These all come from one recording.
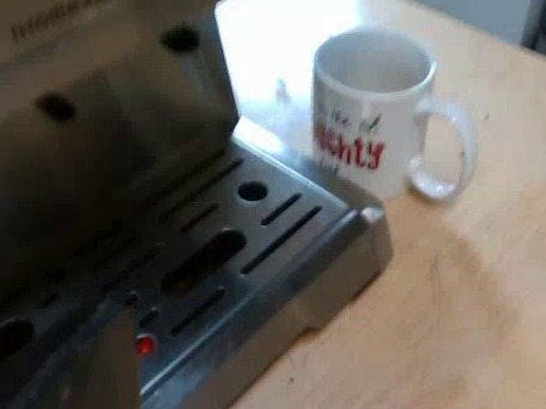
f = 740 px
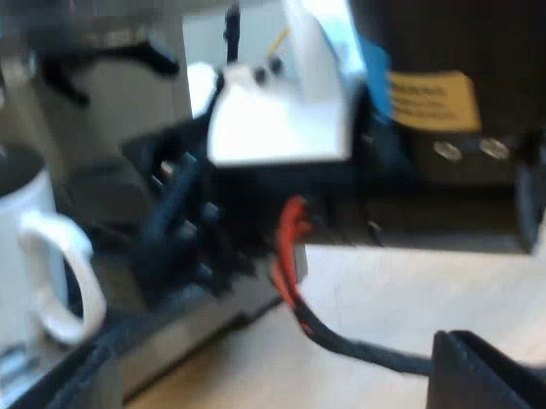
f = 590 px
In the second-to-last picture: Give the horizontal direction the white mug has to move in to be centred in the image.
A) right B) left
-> B) left
